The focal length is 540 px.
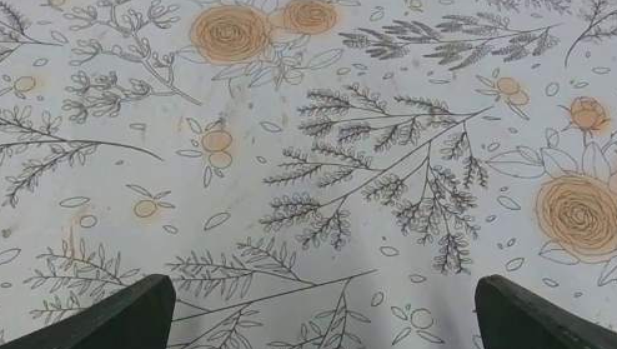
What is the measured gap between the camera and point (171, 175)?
0.744ft

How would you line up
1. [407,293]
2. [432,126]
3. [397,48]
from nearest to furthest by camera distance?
[407,293]
[432,126]
[397,48]

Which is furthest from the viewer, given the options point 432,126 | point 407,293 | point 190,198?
point 432,126

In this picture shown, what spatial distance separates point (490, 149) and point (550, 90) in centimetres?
4.9

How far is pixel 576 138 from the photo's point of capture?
0.242 metres

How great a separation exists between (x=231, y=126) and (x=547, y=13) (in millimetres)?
178

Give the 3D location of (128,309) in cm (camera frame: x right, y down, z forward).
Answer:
(-3.9, 3.0, 11.7)

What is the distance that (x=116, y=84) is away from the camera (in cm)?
25.2

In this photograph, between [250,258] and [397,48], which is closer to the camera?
[250,258]

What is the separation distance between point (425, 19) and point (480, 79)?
0.149ft

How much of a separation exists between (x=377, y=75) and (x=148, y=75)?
0.107 meters

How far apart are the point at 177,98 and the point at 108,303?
0.144 meters

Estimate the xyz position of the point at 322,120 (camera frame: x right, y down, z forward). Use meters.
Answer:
(0.007, -0.023, 0.244)

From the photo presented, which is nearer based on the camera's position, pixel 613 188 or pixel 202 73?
pixel 613 188

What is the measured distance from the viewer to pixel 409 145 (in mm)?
238

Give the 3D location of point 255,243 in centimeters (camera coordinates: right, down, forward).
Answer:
(-2.1, 2.7, 21.1)

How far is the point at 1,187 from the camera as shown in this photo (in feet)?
0.727

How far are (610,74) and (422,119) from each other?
0.332 feet

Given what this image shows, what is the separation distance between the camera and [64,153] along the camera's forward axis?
0.232 metres

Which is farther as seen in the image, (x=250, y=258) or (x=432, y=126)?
(x=432, y=126)

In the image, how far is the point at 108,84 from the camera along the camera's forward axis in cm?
25.2

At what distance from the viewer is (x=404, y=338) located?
0.627 feet

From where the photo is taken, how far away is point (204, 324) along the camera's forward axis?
0.192 metres
